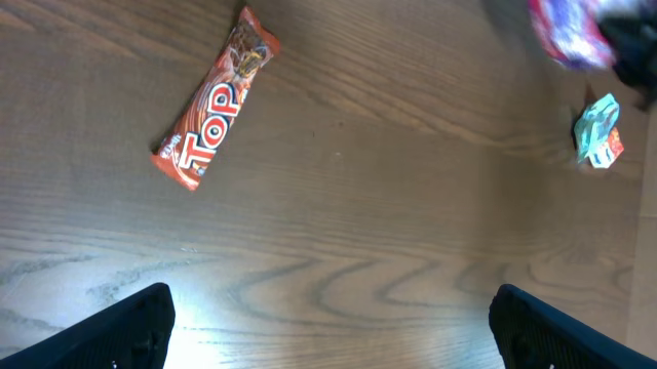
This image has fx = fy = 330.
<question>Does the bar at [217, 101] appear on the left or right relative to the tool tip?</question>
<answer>Relative to the gripper, the bar at [217, 101] is on the left.</answer>
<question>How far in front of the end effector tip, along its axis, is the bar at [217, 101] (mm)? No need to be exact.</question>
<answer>For the fingertips to be even with the bar at [217, 101], the arm must advance 247 mm.</answer>
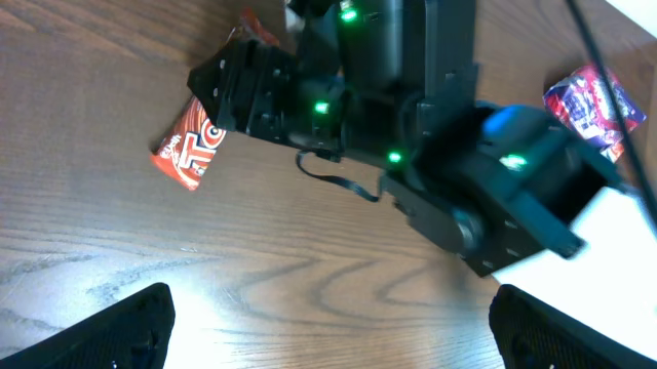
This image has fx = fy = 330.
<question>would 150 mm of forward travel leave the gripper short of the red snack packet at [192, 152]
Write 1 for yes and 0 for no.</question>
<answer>1</answer>
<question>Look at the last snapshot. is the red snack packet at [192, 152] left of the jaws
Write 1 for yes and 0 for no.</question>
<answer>1</answer>
